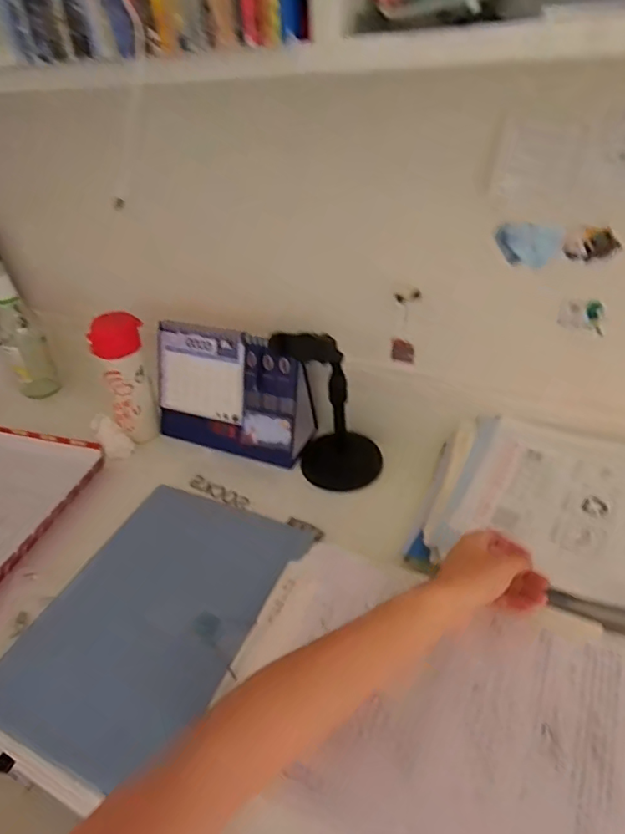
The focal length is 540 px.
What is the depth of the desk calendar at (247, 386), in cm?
76.2
